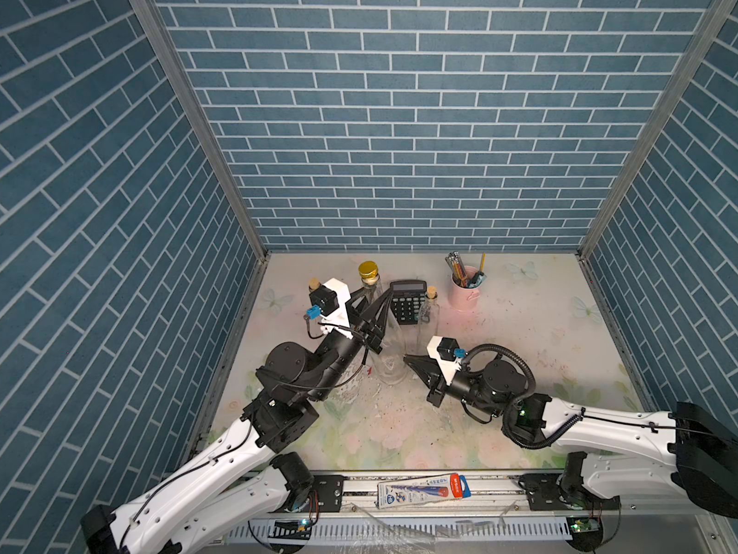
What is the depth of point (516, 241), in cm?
123.9
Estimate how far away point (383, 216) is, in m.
1.152
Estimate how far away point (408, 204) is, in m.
1.114
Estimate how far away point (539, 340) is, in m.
1.014
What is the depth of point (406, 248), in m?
1.270
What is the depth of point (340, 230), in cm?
120.6
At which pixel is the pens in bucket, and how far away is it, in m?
(453, 259), 0.970 m
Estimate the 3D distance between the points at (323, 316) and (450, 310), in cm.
65.8
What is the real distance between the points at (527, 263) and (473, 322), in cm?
33.7
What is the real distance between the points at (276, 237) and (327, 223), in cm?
20.7
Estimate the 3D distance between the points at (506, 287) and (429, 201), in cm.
39.0
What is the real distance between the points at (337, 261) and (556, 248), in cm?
81.3
